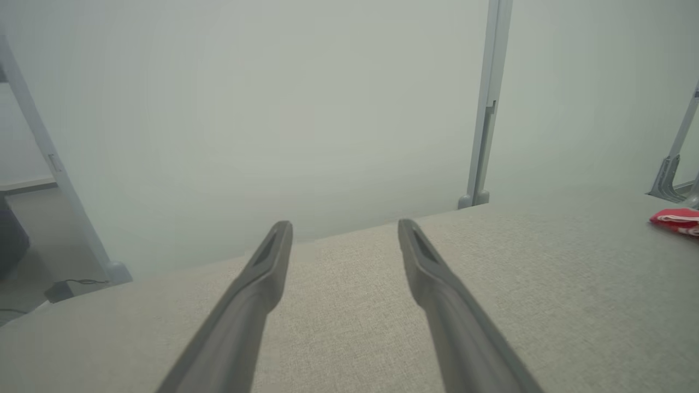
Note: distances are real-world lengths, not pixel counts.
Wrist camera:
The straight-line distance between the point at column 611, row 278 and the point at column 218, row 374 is 14.8 inches.
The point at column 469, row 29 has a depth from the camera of 24.3 inches.
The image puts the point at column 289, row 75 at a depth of 21.8 inches.
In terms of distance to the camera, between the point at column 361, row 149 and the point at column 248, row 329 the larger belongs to the point at column 361, row 149.
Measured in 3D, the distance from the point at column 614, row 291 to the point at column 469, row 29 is 24.6 inches.
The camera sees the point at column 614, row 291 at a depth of 10.0 inches.
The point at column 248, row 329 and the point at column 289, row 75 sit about 23.2 inches from each other.
